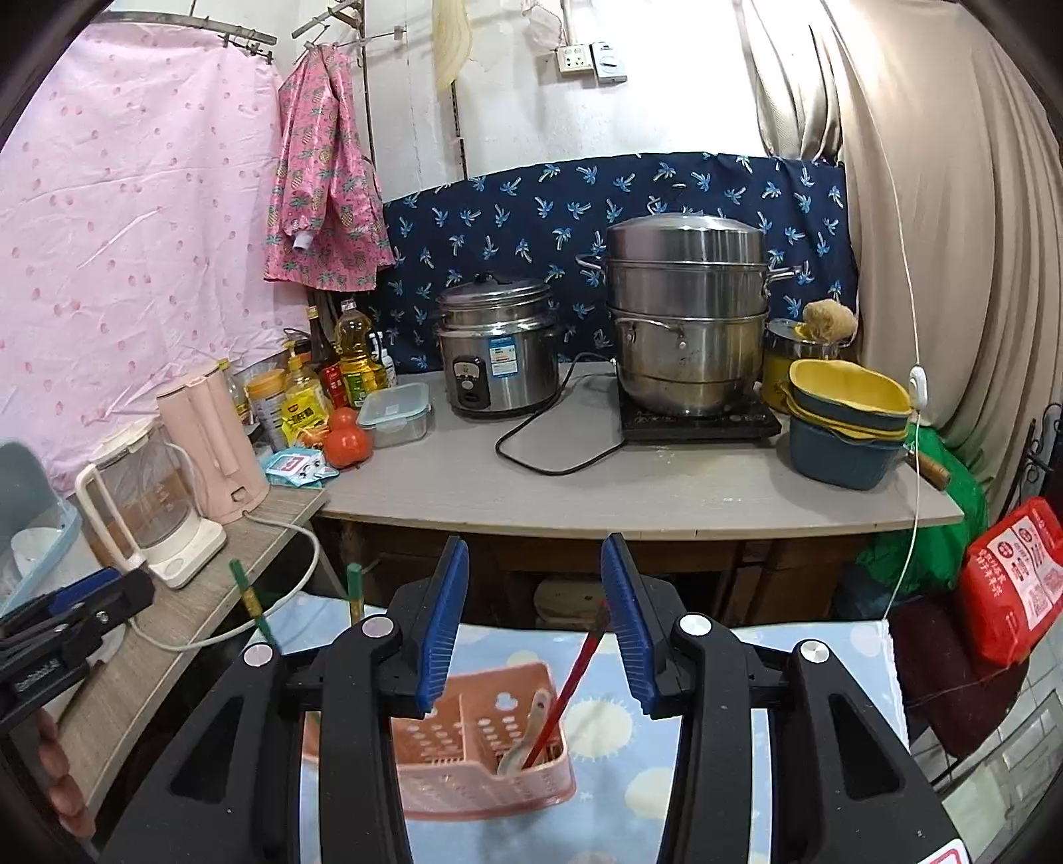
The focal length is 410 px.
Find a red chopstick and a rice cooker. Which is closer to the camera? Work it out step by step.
Red chopstick: pixel (571, 678), depth ≈ 22.2 cm
Rice cooker: pixel (494, 346), depth ≈ 75.2 cm
Depths: 22.2 < 75.2
Answer: red chopstick
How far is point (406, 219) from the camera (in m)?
0.926
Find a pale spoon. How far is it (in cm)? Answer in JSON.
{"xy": [537, 712], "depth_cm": 24.5}
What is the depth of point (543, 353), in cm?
80.9
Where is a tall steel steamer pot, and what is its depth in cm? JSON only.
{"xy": [687, 320], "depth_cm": 56.5}
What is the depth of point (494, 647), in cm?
40.3
